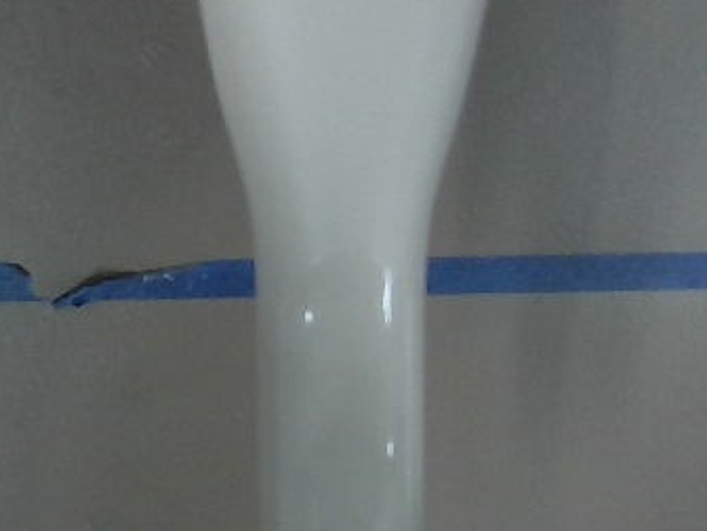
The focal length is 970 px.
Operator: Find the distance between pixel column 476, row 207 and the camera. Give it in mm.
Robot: From where the picture was taken, pixel column 476, row 207 is about 226 mm away.
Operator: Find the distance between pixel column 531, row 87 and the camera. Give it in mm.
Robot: From where the picture was taken, pixel column 531, row 87 is about 214 mm away.
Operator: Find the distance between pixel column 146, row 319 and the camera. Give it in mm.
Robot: From where the picture was taken, pixel column 146, row 319 is about 225 mm away.
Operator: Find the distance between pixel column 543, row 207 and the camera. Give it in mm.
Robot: From where the picture was taken, pixel column 543, row 207 is about 228 mm away.
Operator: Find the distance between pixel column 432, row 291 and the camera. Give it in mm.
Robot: From where the picture was taken, pixel column 432, row 291 is about 234 mm away.
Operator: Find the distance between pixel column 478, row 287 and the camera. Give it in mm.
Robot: From where the picture was taken, pixel column 478, row 287 is about 235 mm away.
